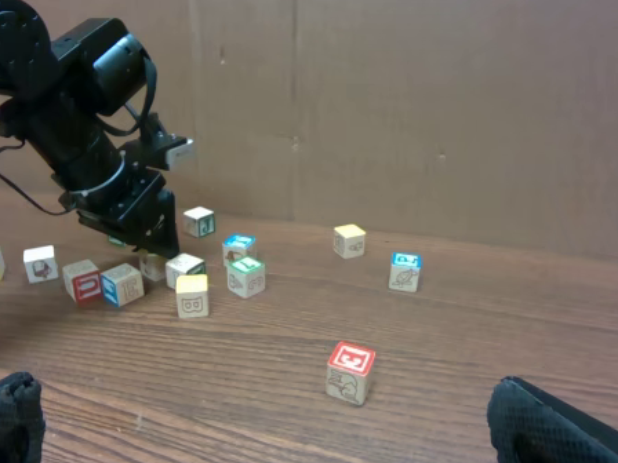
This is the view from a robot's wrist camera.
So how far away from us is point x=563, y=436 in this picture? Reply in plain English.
Measured from the camera, point x=563, y=436 is 7.6 centimetres away.

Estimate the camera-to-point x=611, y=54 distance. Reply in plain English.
Point x=611, y=54 appears at a camera distance of 49.8 centimetres.

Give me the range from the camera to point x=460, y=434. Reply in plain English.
The depth of point x=460, y=434 is 31.8 centimetres.

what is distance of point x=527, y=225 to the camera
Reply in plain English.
The range from the camera to point x=527, y=225 is 59.0 centimetres.

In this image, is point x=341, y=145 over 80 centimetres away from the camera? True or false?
false

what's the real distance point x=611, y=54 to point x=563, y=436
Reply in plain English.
The vector from point x=611, y=54 to point x=563, y=436 has a length of 55.3 centimetres.

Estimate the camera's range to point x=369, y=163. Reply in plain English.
Measured from the camera, point x=369, y=163 is 60.1 centimetres away.

